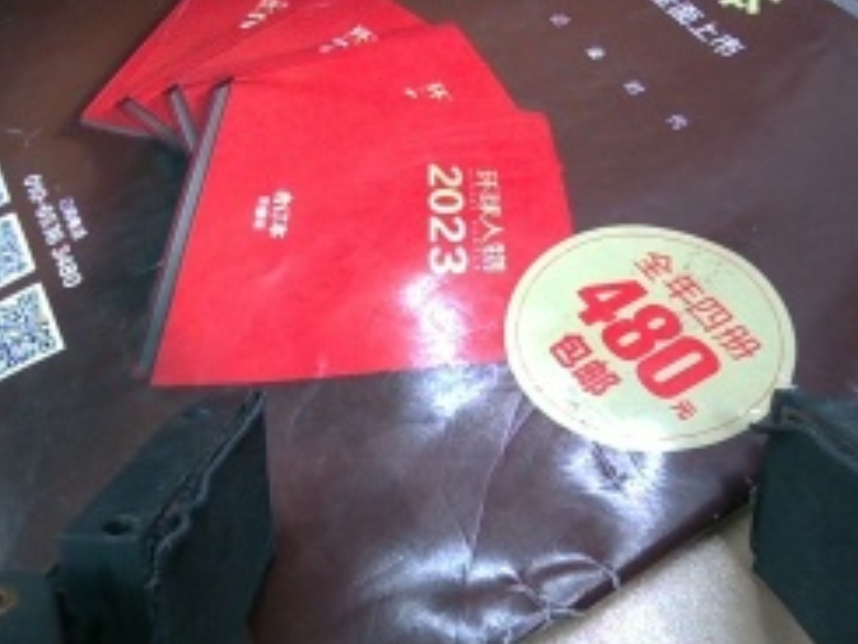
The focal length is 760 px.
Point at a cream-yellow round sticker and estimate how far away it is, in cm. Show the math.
Position in the image: (646, 323)
Opposite edges: (506, 337), (793, 337)
Span in pixels = 793 - 506 = 287 px
Actual span ≈ 4.3 cm
Distance from the camera = focal length × actual span / span in pixels = 760 × 4.3 / 287 = 11.4 cm
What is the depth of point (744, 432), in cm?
10.6
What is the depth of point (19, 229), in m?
0.140
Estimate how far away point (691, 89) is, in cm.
14.4
